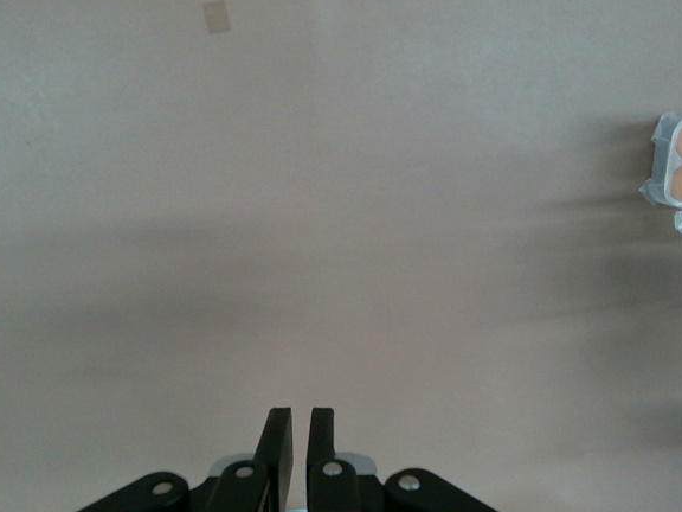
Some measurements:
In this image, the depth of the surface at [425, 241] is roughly 546 millimeters.
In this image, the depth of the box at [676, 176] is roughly 503 millimeters.
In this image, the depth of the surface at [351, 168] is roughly 520 millimeters.
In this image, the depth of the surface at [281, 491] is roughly 135 millimeters.
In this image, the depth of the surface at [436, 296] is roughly 565 millimeters.
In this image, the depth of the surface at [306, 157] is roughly 515 millimeters.
